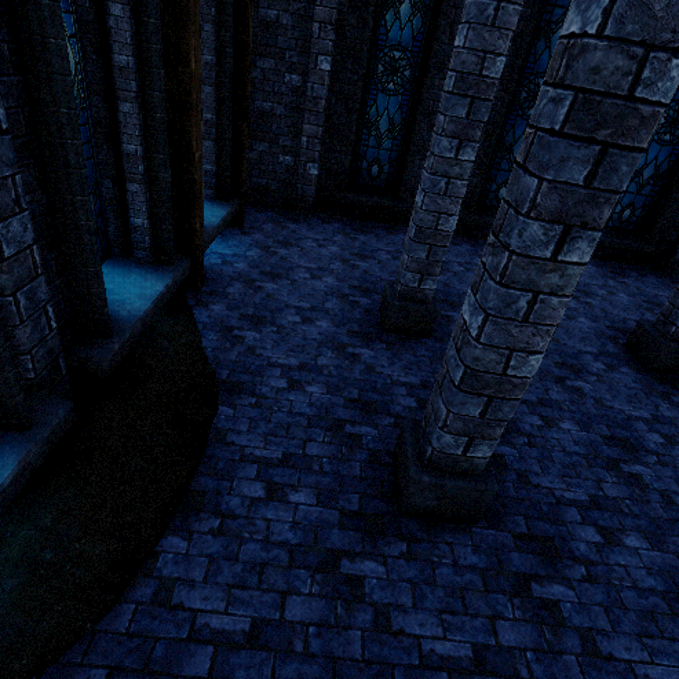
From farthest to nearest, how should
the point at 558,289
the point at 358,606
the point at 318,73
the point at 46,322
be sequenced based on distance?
the point at 318,73 → the point at 46,322 → the point at 358,606 → the point at 558,289

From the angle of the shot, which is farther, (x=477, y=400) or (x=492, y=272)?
(x=477, y=400)

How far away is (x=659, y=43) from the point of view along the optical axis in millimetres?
2045

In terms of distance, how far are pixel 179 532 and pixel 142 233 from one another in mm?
3557

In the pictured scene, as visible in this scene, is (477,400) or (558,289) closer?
(558,289)

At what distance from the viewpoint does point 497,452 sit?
15.0ft

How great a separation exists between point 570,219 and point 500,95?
326 inches

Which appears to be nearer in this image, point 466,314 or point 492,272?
point 492,272

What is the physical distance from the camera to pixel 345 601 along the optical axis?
303cm

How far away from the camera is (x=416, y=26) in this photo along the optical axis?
351 inches

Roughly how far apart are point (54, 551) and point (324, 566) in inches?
72.9

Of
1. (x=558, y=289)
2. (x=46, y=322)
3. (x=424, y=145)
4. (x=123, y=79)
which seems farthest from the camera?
(x=424, y=145)

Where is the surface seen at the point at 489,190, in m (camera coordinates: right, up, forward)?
(3.49, 3.43, 10.47)

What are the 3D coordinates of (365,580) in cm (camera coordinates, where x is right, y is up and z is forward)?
(19, -179, 318)

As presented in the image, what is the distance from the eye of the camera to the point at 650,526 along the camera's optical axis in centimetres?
405

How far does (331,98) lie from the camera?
369 inches

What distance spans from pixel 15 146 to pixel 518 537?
4.84m

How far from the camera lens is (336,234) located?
9499 millimetres

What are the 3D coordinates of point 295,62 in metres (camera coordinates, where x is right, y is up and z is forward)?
(-0.86, 5.39, 8.90)

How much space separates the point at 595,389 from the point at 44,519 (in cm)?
626

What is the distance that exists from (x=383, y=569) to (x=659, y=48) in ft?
11.4

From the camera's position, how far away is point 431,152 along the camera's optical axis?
17.3 ft

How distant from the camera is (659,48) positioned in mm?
2055
